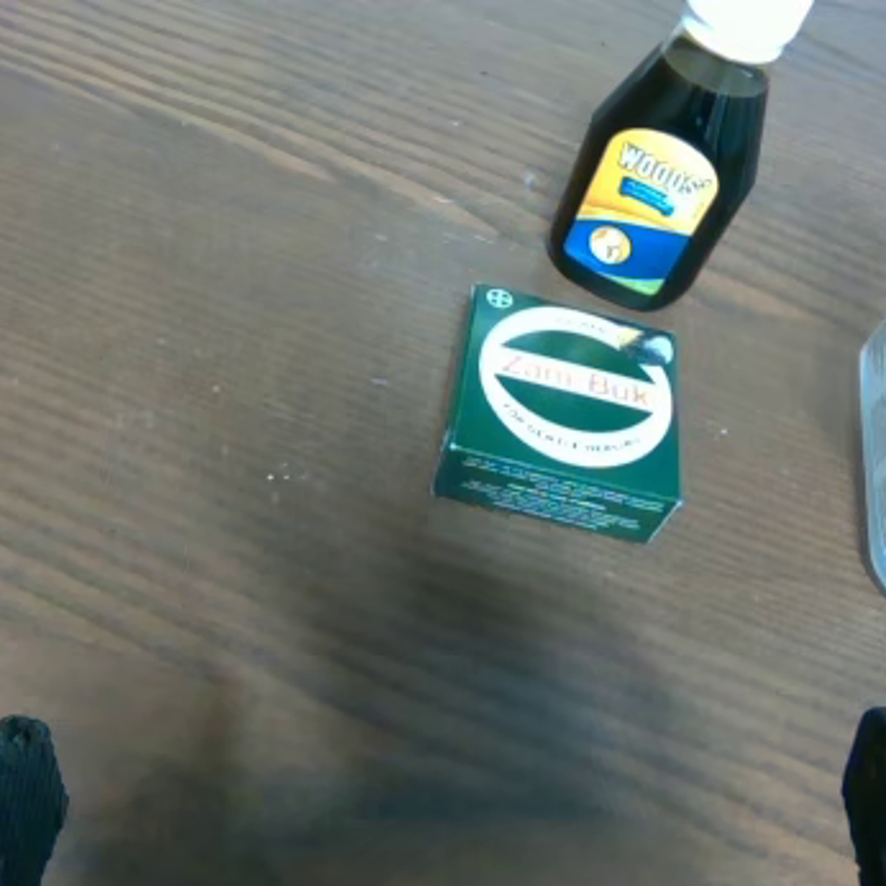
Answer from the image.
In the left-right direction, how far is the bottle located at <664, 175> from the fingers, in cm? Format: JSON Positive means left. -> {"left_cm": -7.0}
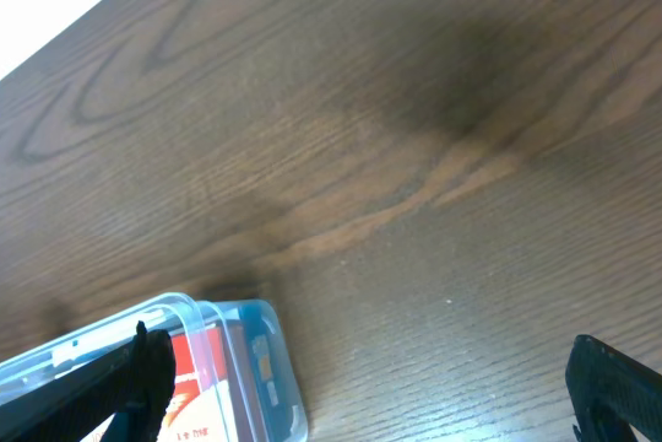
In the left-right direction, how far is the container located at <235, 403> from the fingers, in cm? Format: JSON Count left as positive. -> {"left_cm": 8.4}
